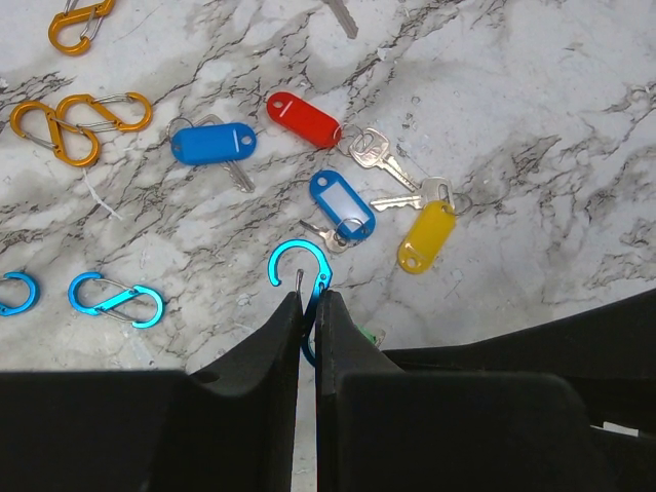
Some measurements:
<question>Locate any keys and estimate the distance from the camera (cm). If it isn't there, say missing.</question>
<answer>(369, 148), 25.0 cm</answer>
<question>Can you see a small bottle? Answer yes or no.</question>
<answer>No.</answer>
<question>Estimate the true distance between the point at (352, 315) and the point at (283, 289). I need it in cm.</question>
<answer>4.4</answer>
